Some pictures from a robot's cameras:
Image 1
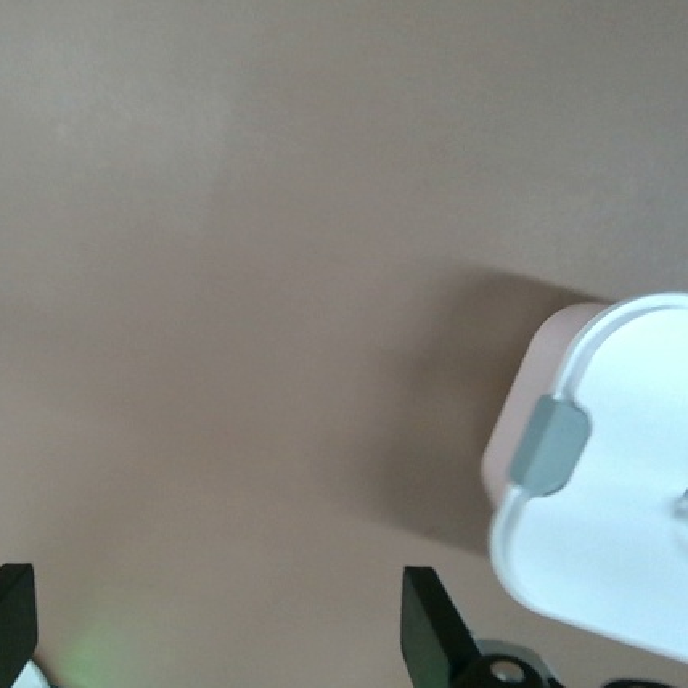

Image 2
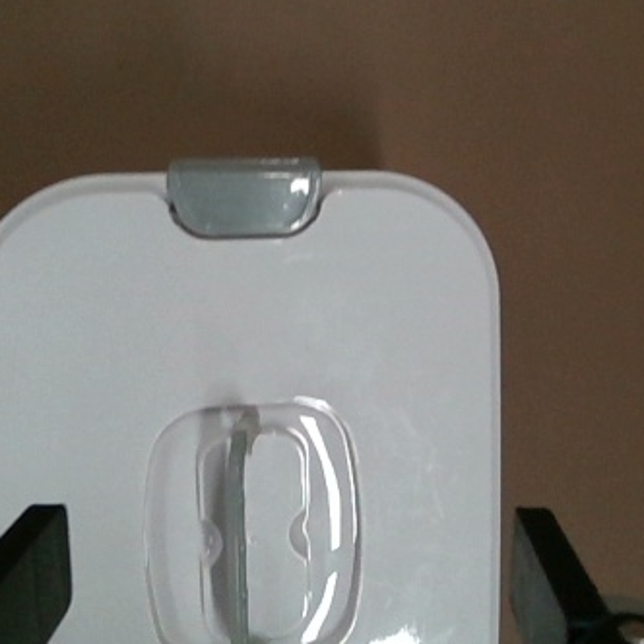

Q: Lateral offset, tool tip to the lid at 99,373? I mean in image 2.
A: Left 0.091 m.
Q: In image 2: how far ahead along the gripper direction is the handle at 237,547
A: About 0.166 m.
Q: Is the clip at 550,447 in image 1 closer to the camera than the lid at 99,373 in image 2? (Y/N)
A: N.
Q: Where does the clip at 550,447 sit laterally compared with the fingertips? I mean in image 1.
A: Right 0.201 m.
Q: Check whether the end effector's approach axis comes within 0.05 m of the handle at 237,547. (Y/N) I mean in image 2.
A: N.
